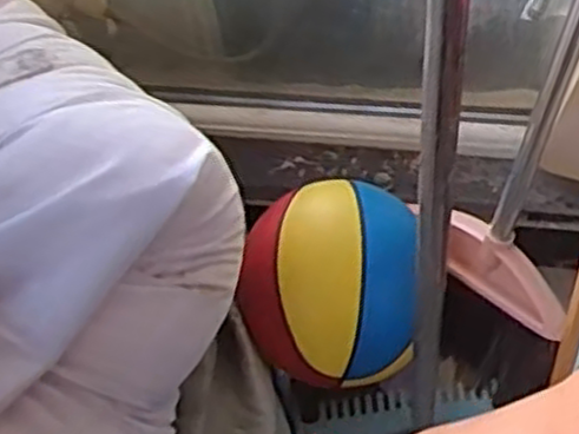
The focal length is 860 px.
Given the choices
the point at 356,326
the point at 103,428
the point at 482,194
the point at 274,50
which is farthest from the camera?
the point at 274,50

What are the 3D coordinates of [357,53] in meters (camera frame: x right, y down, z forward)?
(0.090, -0.215, 1.120)

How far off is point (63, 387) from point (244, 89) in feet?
1.864

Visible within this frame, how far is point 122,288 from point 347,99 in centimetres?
53.6

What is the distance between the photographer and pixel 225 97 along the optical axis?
1.107 m

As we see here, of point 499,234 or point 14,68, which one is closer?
point 14,68

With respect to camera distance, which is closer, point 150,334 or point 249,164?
point 150,334

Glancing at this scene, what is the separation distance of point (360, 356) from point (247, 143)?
34.5 centimetres

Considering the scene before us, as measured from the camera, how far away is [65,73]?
2.325 ft

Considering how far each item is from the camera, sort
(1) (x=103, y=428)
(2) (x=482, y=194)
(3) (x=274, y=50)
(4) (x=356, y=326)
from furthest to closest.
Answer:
(3) (x=274, y=50) → (2) (x=482, y=194) → (4) (x=356, y=326) → (1) (x=103, y=428)

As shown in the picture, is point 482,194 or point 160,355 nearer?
point 160,355

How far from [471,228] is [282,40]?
40.7 cm

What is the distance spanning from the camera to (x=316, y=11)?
1096 millimetres

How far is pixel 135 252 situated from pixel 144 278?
32mm

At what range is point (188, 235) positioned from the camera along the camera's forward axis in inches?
26.25

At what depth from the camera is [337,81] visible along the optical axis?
1.142 meters

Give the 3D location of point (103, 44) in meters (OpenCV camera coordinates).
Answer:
(-0.269, -0.253, 1.281)

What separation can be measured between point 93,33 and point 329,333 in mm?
664

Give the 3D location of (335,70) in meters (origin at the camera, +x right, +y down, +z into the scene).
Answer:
(0.061, -0.194, 1.129)

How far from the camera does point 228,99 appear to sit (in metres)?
1.102

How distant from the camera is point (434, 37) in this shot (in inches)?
16.64

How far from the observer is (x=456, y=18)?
409 mm

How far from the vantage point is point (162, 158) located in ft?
2.040
